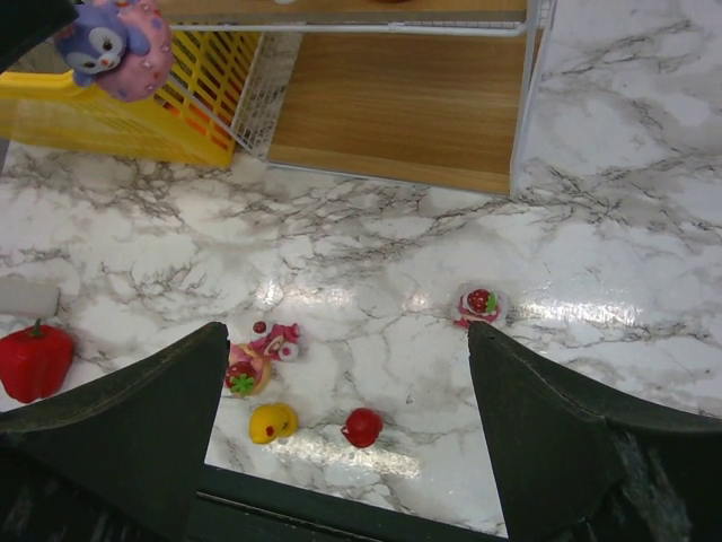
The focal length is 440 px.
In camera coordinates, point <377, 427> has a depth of 421 mm.
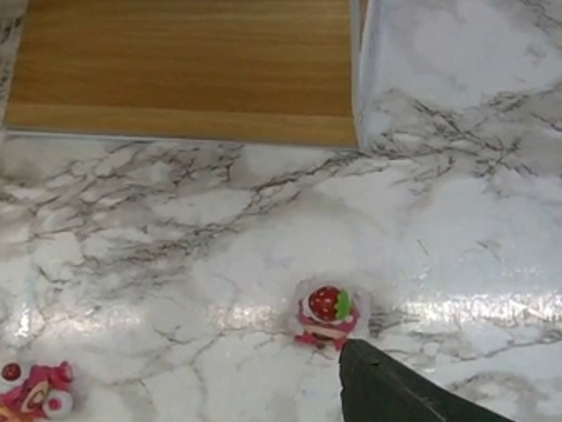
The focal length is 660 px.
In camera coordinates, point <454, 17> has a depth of 503 mm.
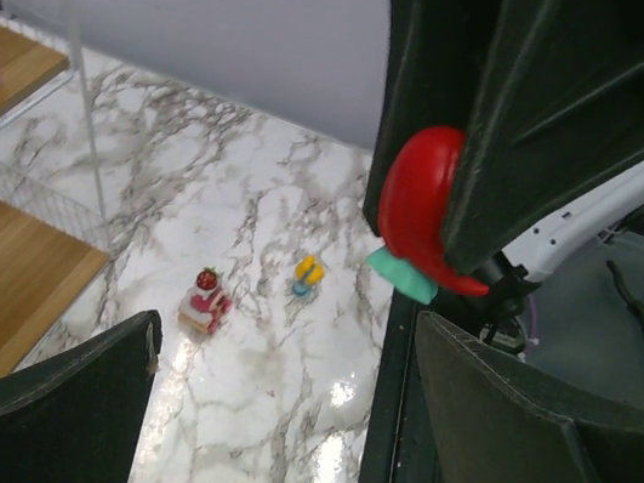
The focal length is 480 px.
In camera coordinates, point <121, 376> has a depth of 116 mm.
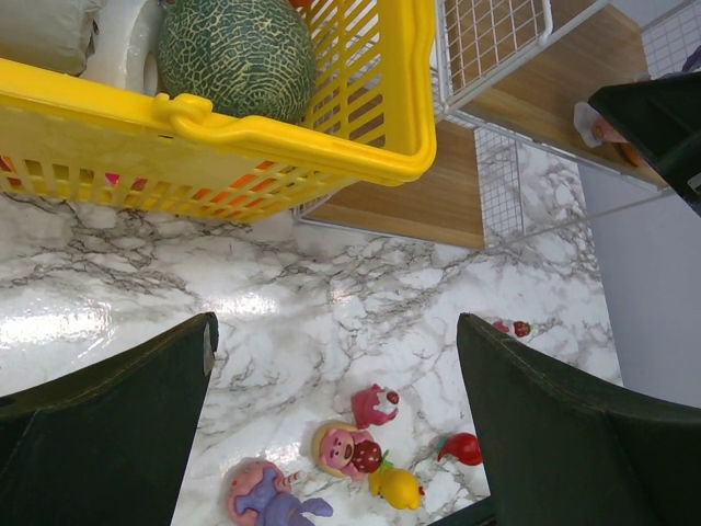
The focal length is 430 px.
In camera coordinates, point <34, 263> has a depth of 345 mm.
